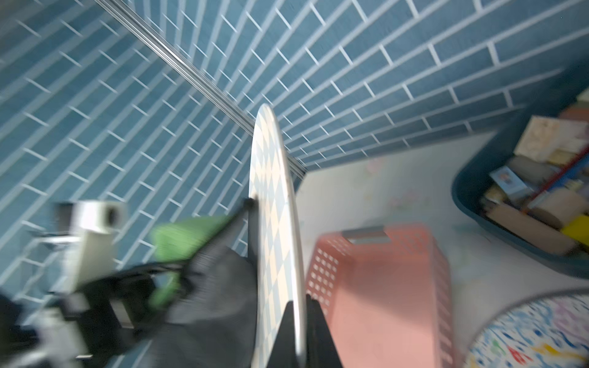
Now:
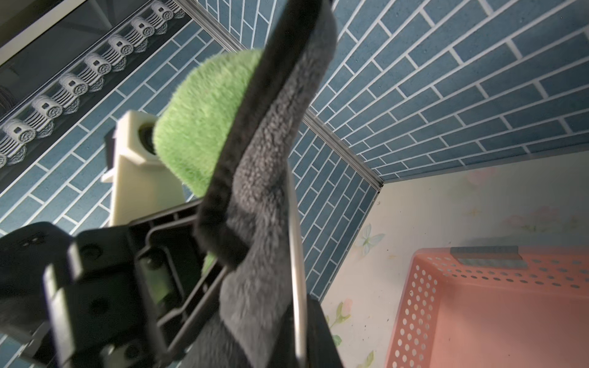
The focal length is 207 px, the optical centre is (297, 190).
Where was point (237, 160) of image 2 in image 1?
moved
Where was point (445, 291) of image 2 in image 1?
[344, 268]
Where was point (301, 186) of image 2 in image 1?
[223, 179]
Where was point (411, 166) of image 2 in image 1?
[327, 156]
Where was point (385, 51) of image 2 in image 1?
[288, 44]
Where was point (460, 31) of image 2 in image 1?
[345, 33]
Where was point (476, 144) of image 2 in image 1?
[372, 137]
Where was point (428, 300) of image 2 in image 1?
[329, 279]
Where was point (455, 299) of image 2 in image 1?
[350, 274]
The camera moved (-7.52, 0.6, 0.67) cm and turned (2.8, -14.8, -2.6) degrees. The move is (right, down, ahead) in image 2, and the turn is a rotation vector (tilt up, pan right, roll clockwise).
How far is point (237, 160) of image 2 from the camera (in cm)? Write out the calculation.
In image 1: it moved, so can't triangulate
Estimated depth: about 7.1 cm
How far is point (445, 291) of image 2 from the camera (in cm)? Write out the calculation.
In image 1: (344, 268)
Lens distortion: small, but non-square pixels can throw off triangulation
Estimated depth: about 37.7 cm
